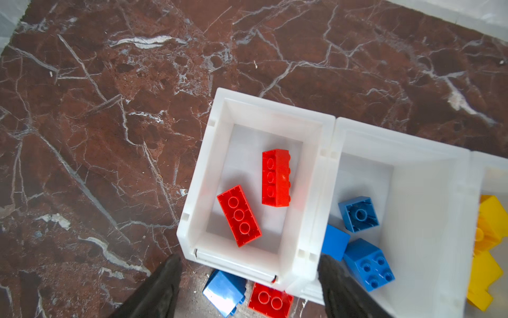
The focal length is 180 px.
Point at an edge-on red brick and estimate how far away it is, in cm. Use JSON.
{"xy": [276, 177], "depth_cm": 21.4}
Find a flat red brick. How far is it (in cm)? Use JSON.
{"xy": [239, 216], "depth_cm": 22.1}
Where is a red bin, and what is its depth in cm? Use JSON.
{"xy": [200, 193], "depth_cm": 17.7}
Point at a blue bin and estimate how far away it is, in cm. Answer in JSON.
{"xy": [426, 220], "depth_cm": 17.5}
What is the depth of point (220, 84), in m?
0.27
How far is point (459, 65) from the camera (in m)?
0.25
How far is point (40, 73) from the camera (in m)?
0.29
